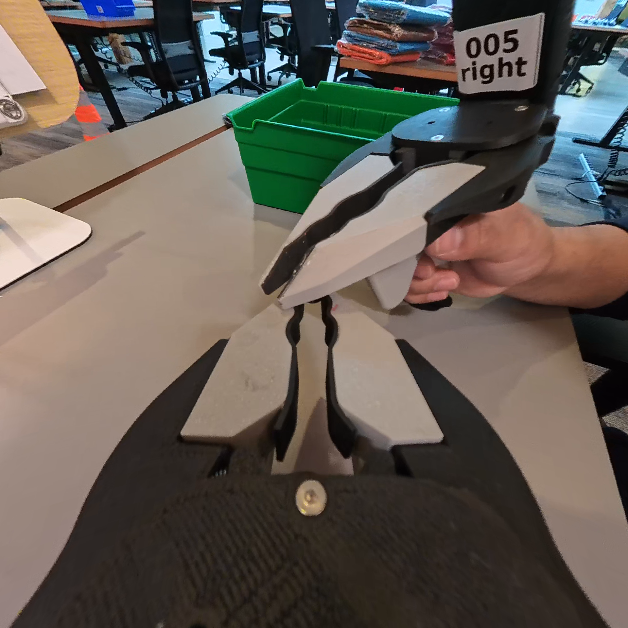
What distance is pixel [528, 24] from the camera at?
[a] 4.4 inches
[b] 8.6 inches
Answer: [a]
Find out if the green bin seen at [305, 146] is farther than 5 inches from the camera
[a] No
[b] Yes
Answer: [b]
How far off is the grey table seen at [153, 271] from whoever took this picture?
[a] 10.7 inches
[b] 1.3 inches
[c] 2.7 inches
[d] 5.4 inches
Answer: [a]
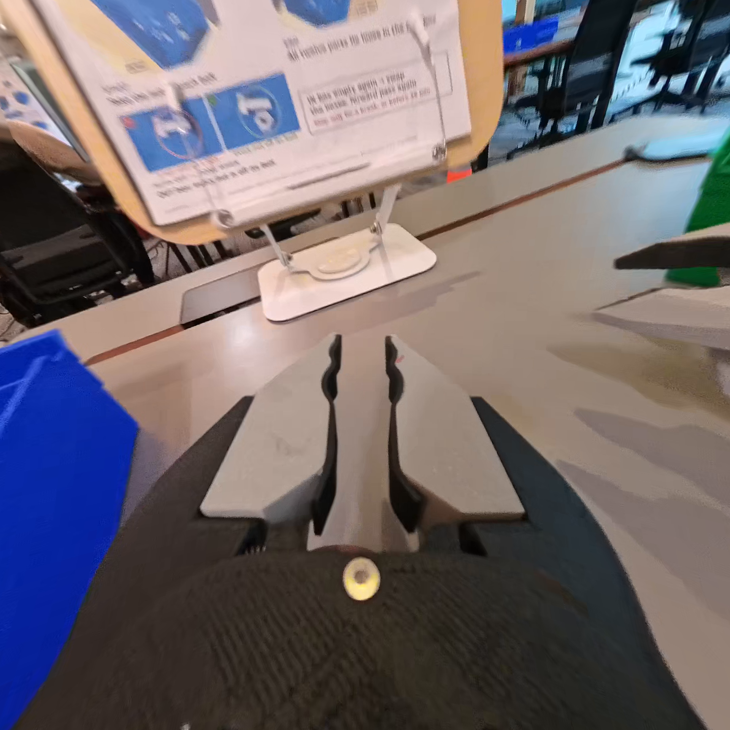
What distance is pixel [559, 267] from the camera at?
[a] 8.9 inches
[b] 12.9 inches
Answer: [b]
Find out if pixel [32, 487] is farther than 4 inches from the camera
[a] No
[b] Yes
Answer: [b]
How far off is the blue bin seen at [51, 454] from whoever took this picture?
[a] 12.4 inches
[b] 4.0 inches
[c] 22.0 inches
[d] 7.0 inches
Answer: [d]
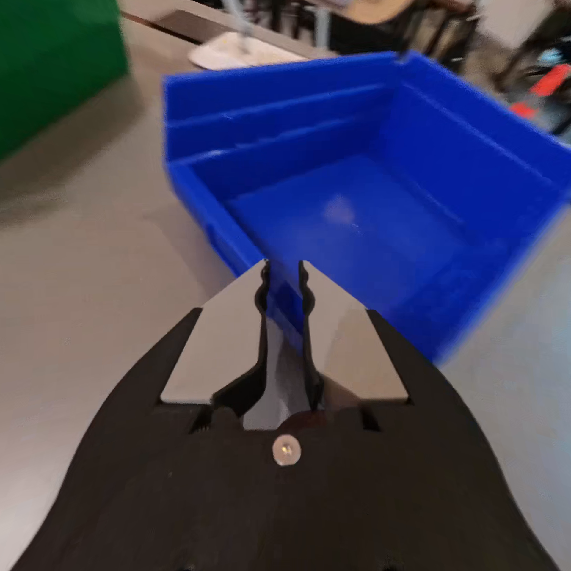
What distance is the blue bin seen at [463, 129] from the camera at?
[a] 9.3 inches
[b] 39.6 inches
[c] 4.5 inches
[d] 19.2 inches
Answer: [a]
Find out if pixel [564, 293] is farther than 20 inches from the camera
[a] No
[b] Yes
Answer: [a]
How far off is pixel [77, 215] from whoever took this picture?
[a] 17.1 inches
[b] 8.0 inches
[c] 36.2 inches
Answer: [b]
